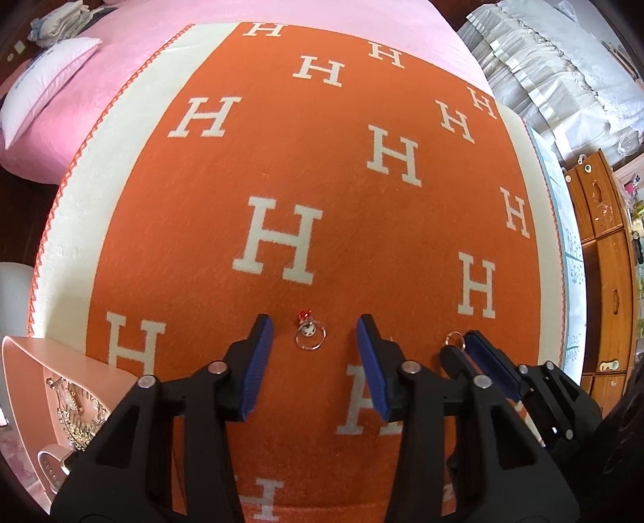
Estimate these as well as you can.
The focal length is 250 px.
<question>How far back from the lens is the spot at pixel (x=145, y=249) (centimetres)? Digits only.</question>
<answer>12.2</answer>
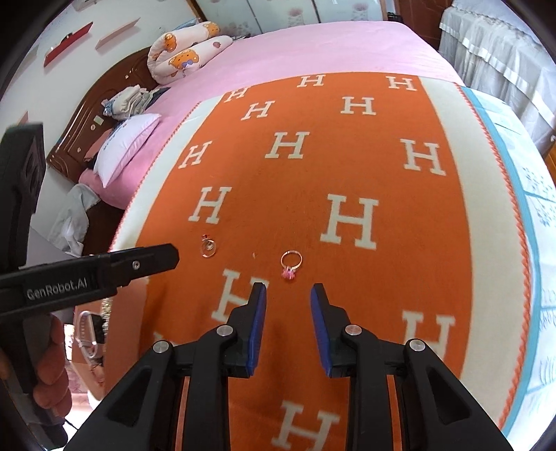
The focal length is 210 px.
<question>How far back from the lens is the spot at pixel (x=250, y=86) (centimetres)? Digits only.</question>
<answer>30.2</answer>
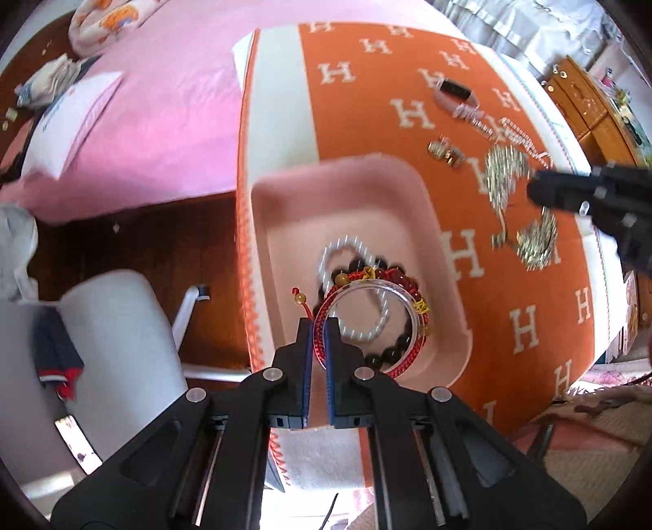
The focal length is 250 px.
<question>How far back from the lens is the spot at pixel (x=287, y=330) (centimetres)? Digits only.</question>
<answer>18.4</answer>
